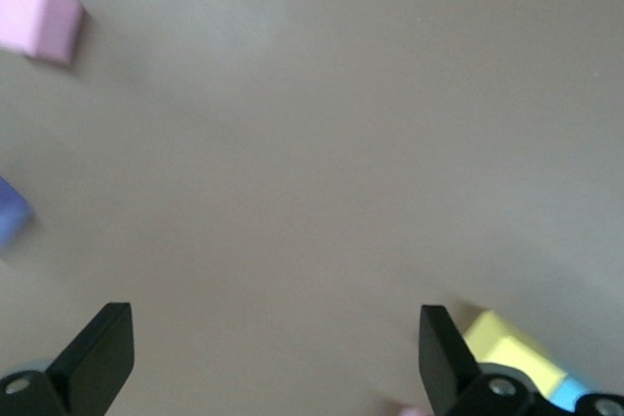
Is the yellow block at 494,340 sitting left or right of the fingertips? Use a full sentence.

Measured against the claw, the yellow block at 494,340 lies right.

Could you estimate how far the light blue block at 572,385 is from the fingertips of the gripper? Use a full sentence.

The gap from the gripper tips to the light blue block at 572,385 is around 39 centimetres.

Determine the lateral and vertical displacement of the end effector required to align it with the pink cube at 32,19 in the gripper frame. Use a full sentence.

The alignment correction needed for the pink cube at 32,19 in the gripper's own frame is 25 centimetres left and 16 centimetres up.

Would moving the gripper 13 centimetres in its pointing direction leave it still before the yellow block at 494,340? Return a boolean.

true

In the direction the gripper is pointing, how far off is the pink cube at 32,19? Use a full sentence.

The forward offset of the pink cube at 32,19 from the gripper's fingertips along the gripper's pointing direction is 31 centimetres.

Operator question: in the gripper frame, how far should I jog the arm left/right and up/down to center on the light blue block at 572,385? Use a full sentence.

The in-plane displacement from the gripper axis to the light blue block at 572,385 amounts to 24 centimetres right and 17 centimetres down.

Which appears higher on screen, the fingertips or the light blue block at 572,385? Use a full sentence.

In the camera image, the fingertips appear higher than the light blue block at 572,385.

